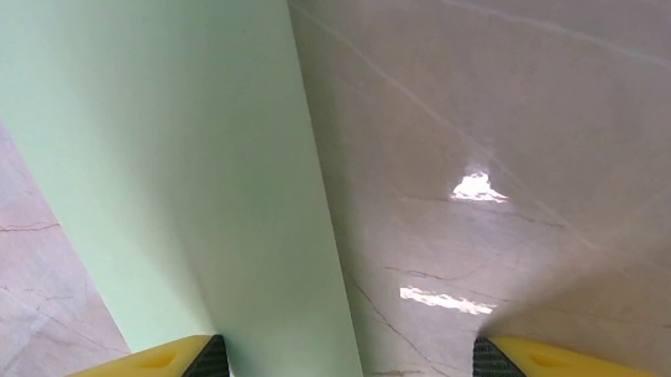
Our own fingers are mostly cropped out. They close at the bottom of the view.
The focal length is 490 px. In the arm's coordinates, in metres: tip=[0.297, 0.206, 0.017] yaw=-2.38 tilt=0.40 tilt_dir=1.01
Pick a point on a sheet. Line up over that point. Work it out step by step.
Sheet: at (142, 100)
Where the gripper would land: (369, 324)
Gap right in the image: about -0.045 m
Gap up in the image: about 0.043 m
Image right, in the arm's axes = (cos(yaw), sin(yaw)) = (cos(-2.38), sin(-2.38)) = (-0.724, -0.690)
Image up, in the arm's axes = (-sin(yaw), cos(yaw)) = (0.690, -0.724)
Move = gap right * image right + gap up * image up = -0.045 * (-0.724, -0.690) + 0.043 * (0.690, -0.724) = (0.062, 0.000) m
Goal = tip + move = (0.297, 0.206) + (0.062, 0.000) = (0.359, 0.206) m
Length of the move = sqrt(0.062^2 + 0.000^2) = 0.062 m
Already lined up (within 0.02 m)? 0.062 >= 0.02, so no
